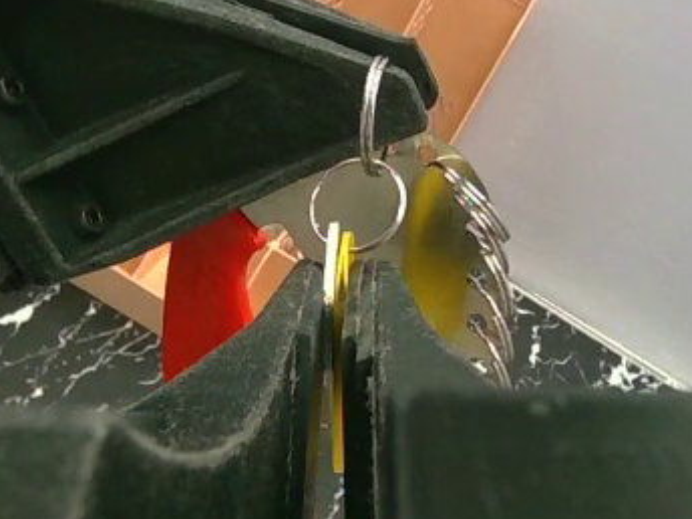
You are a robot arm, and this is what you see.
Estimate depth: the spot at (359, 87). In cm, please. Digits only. 15.1
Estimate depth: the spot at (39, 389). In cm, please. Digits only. 58.0
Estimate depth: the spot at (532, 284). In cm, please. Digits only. 85.8
